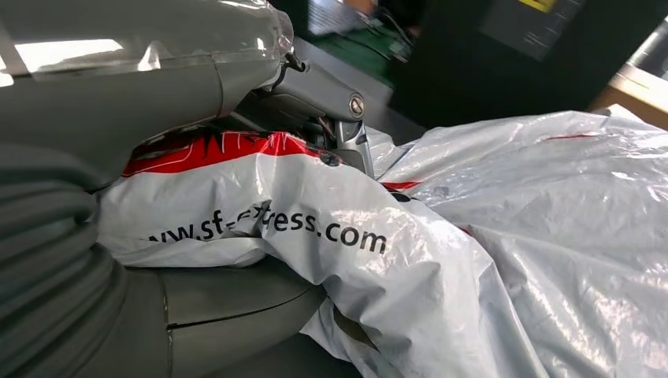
[INFO] the point at column 571, row 105 observed depth: 22cm
[INFO] the point at column 565, row 101 observed depth: 22cm
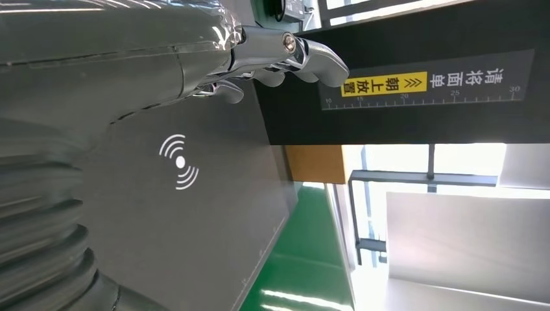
[INFO] the point at column 318, row 37 observed depth: 30cm
